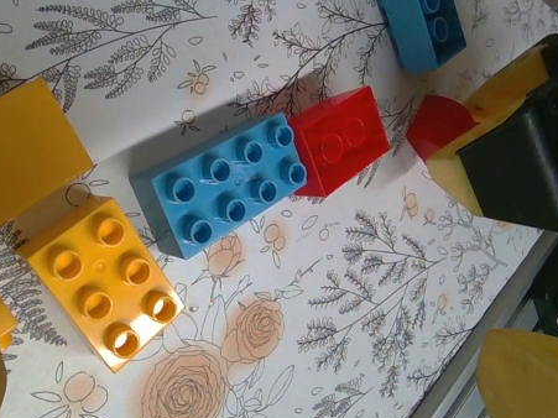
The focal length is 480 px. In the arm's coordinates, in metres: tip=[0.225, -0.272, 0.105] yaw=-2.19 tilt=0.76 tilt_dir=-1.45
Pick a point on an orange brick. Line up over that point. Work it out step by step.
Orange brick: at (107, 281)
Going straight down, the gripper lands at: (111, 294)
Offset right in the picture ≈ -0.002 m
Offset up in the picture ≈ 0.005 m
Picture right, in the arm's axes = (cos(yaw), sin(yaw)) = (cos(-2.19), sin(-2.19)) = (-0.580, -0.814)
Picture up, in the arm's axes = (-sin(yaw), cos(yaw)) = (0.814, -0.580)
Move = offset right * picture right + offset up * picture up = -0.002 * (-0.580, -0.814) + 0.005 * (0.814, -0.580) = (0.005, -0.001) m
Target = tip + move = (0.225, -0.272) + (0.005, -0.001) = (0.230, -0.273) m
Length of the move = sqrt(0.005^2 + (-0.001)^2) = 0.005 m
Lined up already (within 0.02 m)? 0.005 < 0.02, so yes
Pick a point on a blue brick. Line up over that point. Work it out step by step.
Blue brick: at (223, 183)
Going straight down, the gripper lands at: (111, 294)
Offset right in the picture ≈ 0.042 m
Offset up in the picture ≈ 0.035 m
Picture right, in the arm's axes = (cos(yaw), sin(yaw)) = (cos(-2.19), sin(-2.19)) = (-0.580, -0.814)
Picture up, in the arm's axes = (-sin(yaw), cos(yaw)) = (0.814, -0.580)
Move = offset right * picture right + offset up * picture up = 0.042 * (-0.580, -0.814) + 0.035 * (0.814, -0.580) = (0.004, -0.054) m
Target = tip + move = (0.225, -0.272) + (0.004, -0.054) = (0.229, -0.326) m
Length of the move = sqrt(0.004^2 + (-0.054)^2) = 0.054 m
Lined up already (within 0.02 m)? 0.054 >= 0.02, so no
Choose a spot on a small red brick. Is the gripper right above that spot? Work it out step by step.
Small red brick: at (340, 140)
Going straight down, the gripper lands at: (111, 294)
Offset right in the picture ≈ 0.099 m
Offset up in the picture ≈ 0.054 m
Picture right, in the arm's axes = (cos(yaw), sin(yaw)) = (cos(-2.19), sin(-2.19)) = (-0.580, -0.814)
Picture up, in the arm's axes = (-sin(yaw), cos(yaw)) = (0.814, -0.580)
Move = offset right * picture right + offset up * picture up = 0.099 * (-0.580, -0.814) + 0.054 * (0.814, -0.580) = (-0.013, -0.112) m
Target = tip + move = (0.225, -0.272) + (-0.013, -0.112) = (0.212, -0.384) m
Length of the move = sqrt((-0.013)^2 + (-0.112)^2) = 0.113 m
Lined up (within 0.02 m)? 0.113 >= 0.02, so no
